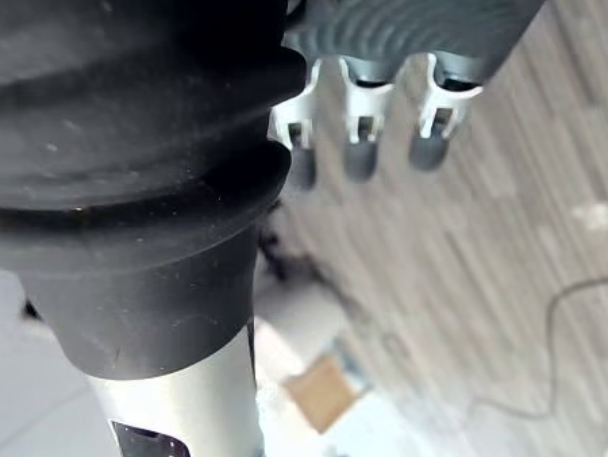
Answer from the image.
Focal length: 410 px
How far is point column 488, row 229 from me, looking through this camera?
~104.5cm
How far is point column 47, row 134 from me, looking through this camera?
~4.6cm
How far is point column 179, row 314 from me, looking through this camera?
~6.9cm
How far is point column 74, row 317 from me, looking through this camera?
~6.8cm
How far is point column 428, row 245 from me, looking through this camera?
~130.6cm
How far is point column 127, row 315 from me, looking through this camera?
~6.7cm
